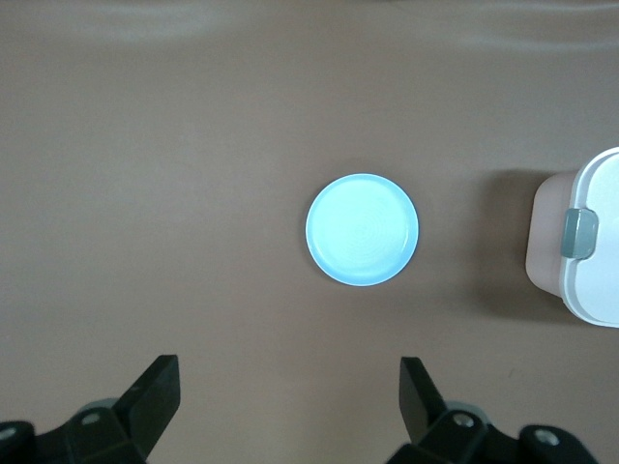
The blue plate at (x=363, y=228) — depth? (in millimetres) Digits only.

634

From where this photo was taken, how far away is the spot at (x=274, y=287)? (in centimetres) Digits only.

64.5

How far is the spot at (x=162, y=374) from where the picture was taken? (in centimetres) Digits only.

13.5

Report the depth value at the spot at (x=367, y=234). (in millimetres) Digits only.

634

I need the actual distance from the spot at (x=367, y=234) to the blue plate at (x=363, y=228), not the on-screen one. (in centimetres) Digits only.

1.2

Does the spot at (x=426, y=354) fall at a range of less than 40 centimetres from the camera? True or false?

false

